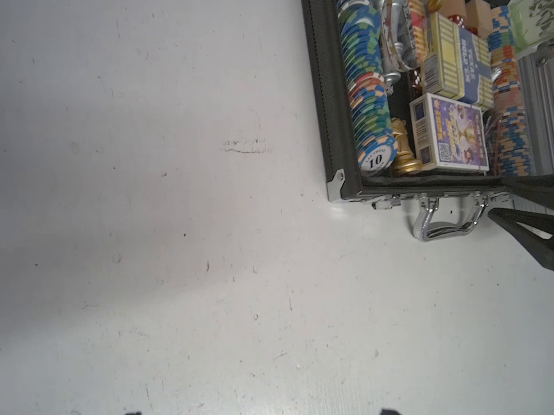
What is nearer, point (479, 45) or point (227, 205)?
point (227, 205)

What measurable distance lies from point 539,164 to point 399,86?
24.8 centimetres

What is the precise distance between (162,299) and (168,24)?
0.168 m

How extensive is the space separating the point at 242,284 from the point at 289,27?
0.663 ft

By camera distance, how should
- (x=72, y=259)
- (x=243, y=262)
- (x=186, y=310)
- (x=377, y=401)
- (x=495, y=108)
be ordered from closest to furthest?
(x=72, y=259)
(x=186, y=310)
(x=243, y=262)
(x=377, y=401)
(x=495, y=108)

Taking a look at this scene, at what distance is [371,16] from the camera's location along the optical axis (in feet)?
0.908

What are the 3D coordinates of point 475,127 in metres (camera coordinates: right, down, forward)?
(0.189, -0.071, 0.343)

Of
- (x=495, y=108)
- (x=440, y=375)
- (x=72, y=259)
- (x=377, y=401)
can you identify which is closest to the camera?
(x=72, y=259)

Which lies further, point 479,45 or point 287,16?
point 479,45

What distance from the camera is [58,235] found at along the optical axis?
0.143 metres

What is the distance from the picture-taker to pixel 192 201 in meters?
0.192

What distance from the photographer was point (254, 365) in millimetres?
198

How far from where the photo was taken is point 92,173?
15.9 cm

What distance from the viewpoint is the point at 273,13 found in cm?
26.5

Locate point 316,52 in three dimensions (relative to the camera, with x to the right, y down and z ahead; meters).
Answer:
(0.030, -0.118, 0.273)

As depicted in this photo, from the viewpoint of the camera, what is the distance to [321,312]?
241 mm

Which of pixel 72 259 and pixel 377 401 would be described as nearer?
pixel 72 259

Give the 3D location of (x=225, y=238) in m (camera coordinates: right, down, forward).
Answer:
(-0.035, 0.020, 0.202)

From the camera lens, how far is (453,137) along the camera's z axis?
0.313 meters

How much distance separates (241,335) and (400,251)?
0.612ft

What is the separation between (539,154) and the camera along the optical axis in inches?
17.29

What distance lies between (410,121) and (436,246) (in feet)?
0.420

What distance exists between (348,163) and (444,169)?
111mm
